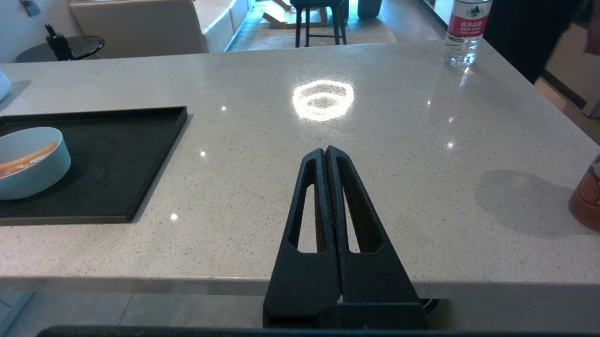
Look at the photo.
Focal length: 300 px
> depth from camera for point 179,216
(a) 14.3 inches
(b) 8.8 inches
(a) 14.3 inches
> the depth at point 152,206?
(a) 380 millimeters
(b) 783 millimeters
(a) 380 millimeters
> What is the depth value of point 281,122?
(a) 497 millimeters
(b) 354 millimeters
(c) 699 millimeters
(a) 497 millimeters
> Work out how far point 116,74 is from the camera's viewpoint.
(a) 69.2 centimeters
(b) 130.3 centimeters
(a) 69.2 centimeters
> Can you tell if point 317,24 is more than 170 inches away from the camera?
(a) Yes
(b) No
(b) No
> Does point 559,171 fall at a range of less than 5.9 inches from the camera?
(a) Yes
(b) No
(b) No
